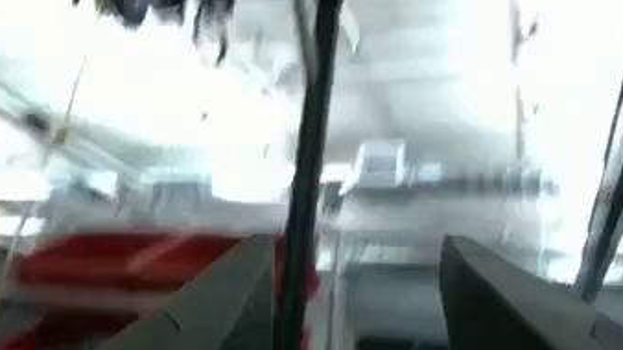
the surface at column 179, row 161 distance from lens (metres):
3.972
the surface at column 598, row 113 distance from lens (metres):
3.343
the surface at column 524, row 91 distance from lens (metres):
3.262
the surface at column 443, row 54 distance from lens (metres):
3.086
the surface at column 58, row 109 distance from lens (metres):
3.784
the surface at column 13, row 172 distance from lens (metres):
3.555
